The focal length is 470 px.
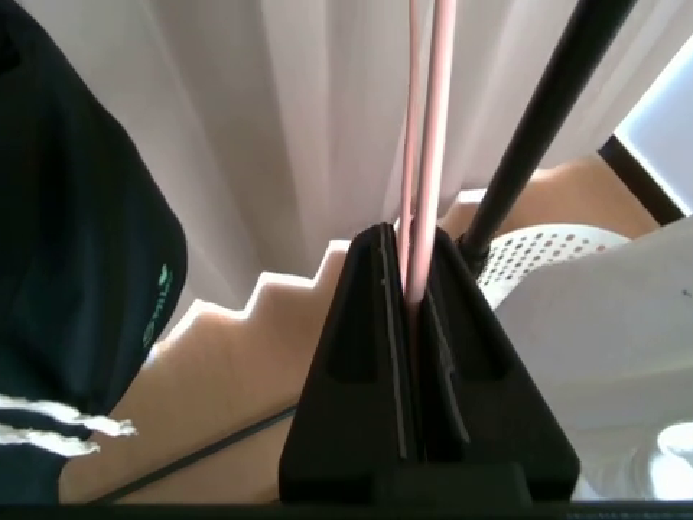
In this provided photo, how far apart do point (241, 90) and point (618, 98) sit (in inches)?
39.66

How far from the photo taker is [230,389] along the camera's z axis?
3.612 feet

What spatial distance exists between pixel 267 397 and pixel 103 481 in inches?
14.73

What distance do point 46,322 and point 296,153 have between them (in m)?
0.556

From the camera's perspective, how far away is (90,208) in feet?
1.065

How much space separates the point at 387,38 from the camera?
2.333ft

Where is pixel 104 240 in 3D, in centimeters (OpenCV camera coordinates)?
(-17.5, -1.4, 34.4)

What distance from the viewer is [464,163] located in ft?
3.756

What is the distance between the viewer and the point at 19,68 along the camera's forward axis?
0.844ft

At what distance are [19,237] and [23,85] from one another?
8.5 centimetres

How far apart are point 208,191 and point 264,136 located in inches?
5.80

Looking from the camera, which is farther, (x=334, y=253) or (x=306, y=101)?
(x=334, y=253)

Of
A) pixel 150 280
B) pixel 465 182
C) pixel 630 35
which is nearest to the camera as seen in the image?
pixel 150 280

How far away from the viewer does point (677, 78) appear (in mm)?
1126

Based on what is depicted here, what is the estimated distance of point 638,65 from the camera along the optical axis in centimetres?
108.8

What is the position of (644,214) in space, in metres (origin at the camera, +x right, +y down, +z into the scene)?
(0.875, -0.134, 1.348)

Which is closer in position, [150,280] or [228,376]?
[150,280]

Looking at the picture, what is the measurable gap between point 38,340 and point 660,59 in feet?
4.422

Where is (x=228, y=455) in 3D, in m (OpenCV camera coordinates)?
(-0.259, 0.431, 1.038)

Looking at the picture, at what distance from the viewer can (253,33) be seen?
595 mm

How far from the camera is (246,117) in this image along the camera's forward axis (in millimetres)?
724

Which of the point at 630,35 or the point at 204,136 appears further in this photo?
the point at 630,35

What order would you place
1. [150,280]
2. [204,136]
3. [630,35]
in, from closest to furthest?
[150,280] < [204,136] < [630,35]
